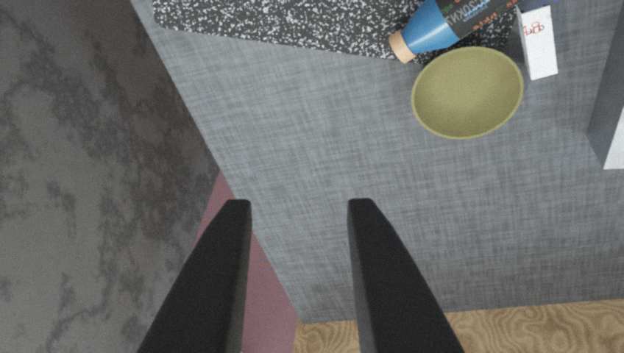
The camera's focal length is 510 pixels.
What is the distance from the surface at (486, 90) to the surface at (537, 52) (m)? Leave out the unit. 0.07
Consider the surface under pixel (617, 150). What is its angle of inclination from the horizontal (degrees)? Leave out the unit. 0
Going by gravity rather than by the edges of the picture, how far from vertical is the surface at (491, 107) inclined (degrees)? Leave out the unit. 47
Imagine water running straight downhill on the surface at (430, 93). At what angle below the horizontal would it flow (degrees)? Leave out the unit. 31
